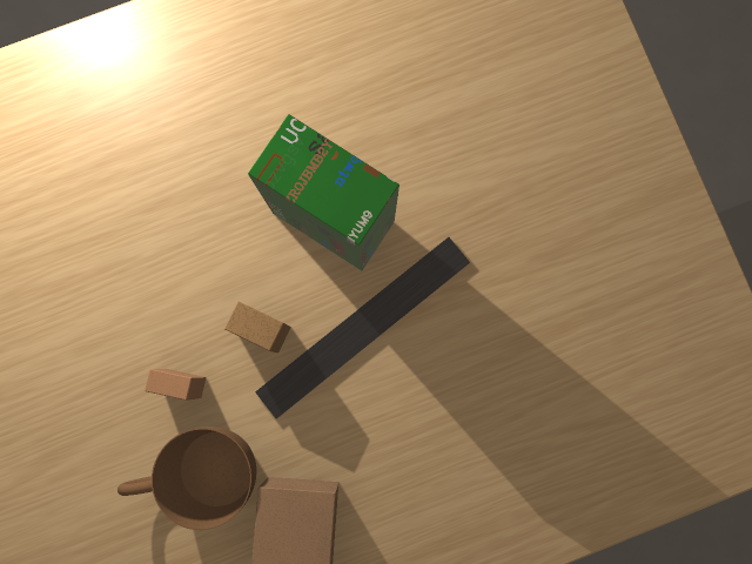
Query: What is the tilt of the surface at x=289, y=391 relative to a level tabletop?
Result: about 0 deg
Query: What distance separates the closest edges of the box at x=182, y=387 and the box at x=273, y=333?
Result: about 5 cm
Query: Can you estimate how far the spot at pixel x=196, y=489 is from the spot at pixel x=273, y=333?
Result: about 17 cm
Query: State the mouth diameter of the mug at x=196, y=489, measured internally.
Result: about 8 cm
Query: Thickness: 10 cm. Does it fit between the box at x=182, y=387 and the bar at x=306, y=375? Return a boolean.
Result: false
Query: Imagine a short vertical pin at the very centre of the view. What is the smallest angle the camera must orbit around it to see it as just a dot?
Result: about 6 deg
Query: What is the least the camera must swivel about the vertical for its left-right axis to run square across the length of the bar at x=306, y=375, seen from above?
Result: about 49 deg
